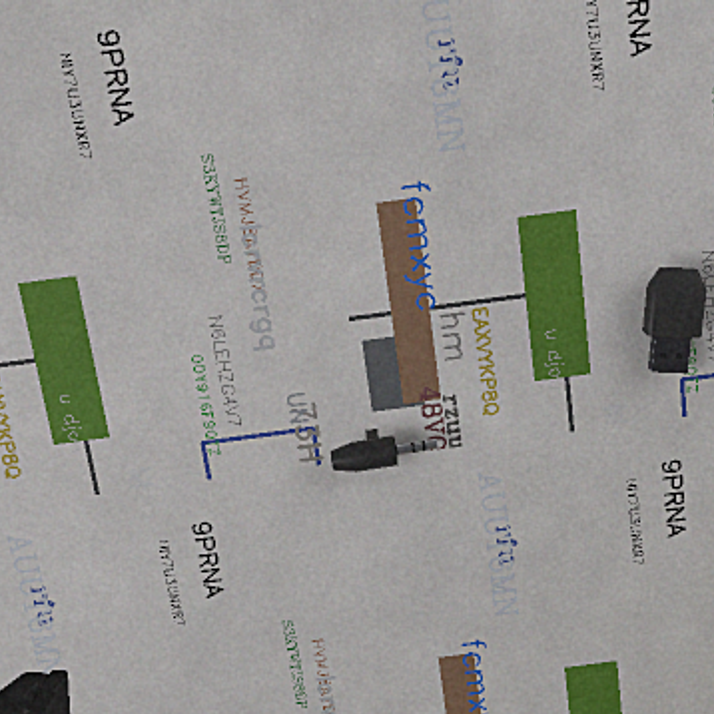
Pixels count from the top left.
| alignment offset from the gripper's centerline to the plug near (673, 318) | Right: 3.1in; up: 0.3in |
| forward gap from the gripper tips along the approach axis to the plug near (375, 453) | 7.8in |
